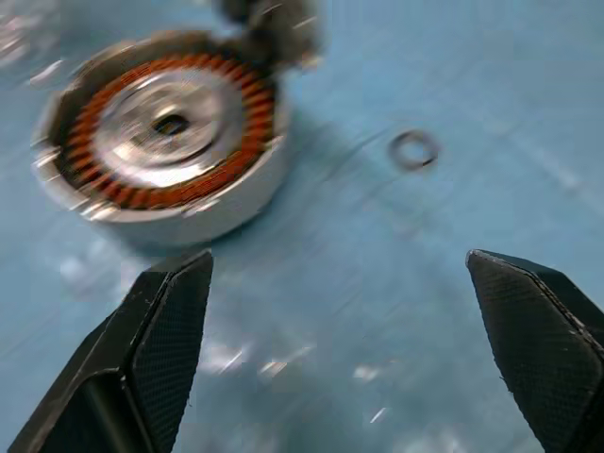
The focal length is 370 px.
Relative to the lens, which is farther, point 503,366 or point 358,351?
point 358,351

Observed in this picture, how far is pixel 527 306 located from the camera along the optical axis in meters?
0.076

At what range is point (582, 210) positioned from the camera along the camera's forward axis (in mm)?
151

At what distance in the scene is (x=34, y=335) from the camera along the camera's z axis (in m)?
0.142

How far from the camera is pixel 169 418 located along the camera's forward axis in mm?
71

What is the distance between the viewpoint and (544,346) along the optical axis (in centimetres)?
7.0

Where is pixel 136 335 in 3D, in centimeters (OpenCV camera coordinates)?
(-2.7, 1.8, 6.2)

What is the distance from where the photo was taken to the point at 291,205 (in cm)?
15.8

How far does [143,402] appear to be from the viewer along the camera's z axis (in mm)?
61

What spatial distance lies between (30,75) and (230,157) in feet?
0.502

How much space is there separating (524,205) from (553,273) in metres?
0.088

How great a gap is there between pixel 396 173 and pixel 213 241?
0.274ft

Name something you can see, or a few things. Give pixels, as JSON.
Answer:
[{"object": "small metal ring", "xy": [414, 150]}]

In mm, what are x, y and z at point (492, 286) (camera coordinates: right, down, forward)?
(48, 14, 91)

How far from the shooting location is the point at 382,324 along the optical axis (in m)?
0.137

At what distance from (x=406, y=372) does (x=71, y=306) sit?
130 mm

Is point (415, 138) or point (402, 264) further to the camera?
point (415, 138)

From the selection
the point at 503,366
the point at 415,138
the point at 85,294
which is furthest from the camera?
the point at 415,138
